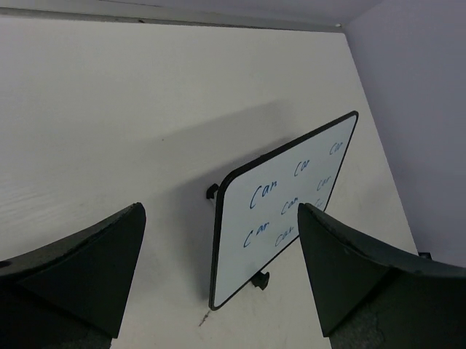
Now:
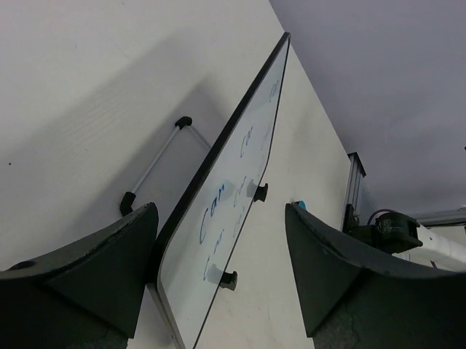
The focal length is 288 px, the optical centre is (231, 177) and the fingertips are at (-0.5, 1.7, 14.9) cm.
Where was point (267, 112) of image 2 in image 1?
[327, 161]
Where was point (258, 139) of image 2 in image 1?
[314, 177]
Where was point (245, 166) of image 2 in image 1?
[298, 188]
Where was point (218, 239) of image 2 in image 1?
[262, 225]
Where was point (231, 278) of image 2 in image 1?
[263, 277]
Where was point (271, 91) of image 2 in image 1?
[333, 146]
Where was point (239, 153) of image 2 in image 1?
[294, 172]
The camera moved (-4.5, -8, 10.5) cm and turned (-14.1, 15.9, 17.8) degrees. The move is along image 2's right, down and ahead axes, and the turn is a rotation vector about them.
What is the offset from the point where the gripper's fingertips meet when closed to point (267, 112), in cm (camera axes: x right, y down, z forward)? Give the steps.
Same point in image 1: (327, 161)
Lens distortion: small
Corrected for the turn = (327, 161) rotated by (14.1, -15.9, -17.8) degrees = (227, 74)
Shift in x = 227 − 267 = -40 px
Pixels from centre = 227 − 231 = -4 px
Depth = (focal length × move right − pixels from centre × move ahead) ÷ shift = (288 × (-4.5) − (-4) × 10.5) ÷ (-40) = (-1296 − (-42)) ÷ (-40) = -1254 ÷ (-40) = 31.4 cm
Right of the camera = (x − centre x) × depth ÷ focal length = (267 − 231) × 31.4 ÷ 288 = 3.9 cm
Down from the camera = (y − centre y) × depth ÷ focal length = (112 − 177) × 31.4 ÷ 288 = -7.1 cm
From the fingertips = (right, down, depth) − fingertips = (3.9, -7.1, 31.4) − (-0.5, 1.7, 14.9) = (4.4, -8.8, 16.5) cm
Between the fingers? no
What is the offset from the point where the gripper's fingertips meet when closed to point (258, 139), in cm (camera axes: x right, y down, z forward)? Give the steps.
Same point in image 1: (314, 177)
Lens distortion: small
Corrected for the turn = (314, 177) rotated by (14.1, -15.9, -17.8) degrees = (219, 93)
Shift in y = 93 − 139 = -46 px
Pixels from centre = 93 − 177 = -84 px
Depth = (focal length × move down − pixels from centre × move ahead) ÷ shift = (288 × (-8) − (-84) × 10.5) ÷ (-46) = (-2304 − (-882)) ÷ (-46) = -1422 ÷ (-46) = 30.9 cm
Right of the camera = (x − centre x) × depth ÷ focal length = (258 − 231) × 30.9 ÷ 288 = 2.9 cm
Down from the camera = (y − centre y) × depth ÷ focal length = (139 − 177) × 30.9 ÷ 288 = -4.1 cm
From the fingertips = (right, down, depth) − fingertips = (2.9, -4.1, 30.9) − (-0.5, 1.7, 14.9) = (3.4, -5.8, 16.0) cm
Between the fingers? no
